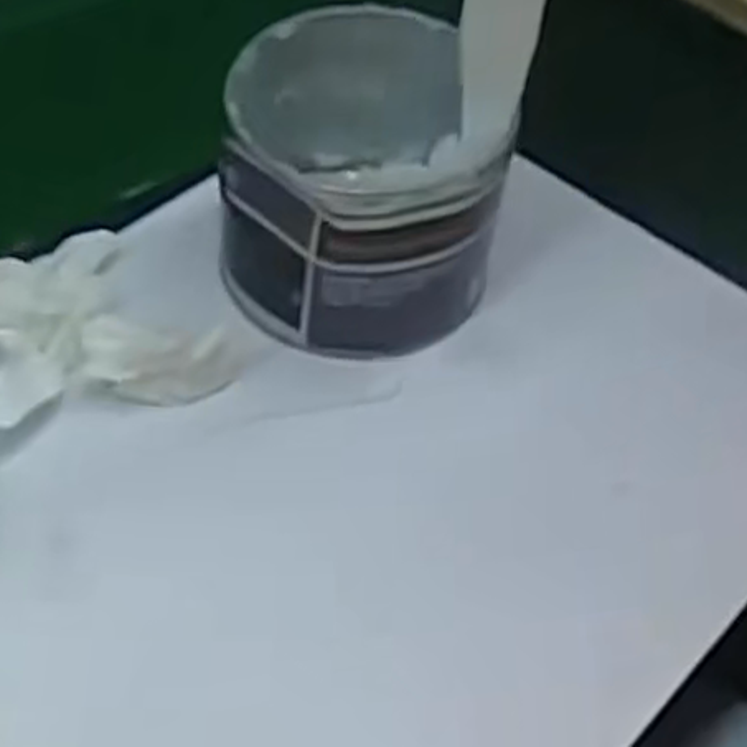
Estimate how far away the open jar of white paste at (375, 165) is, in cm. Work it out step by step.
Opposite edges: (368, 5), (368, 359)
True size ≈ 16.7 cm
Apparent size = 359 - 5 = 354 px
Focal length ≈ 1180 px
Depth = focal length · true size / apparent size = 1180 · 16.7 / 354 = 55.7 cm
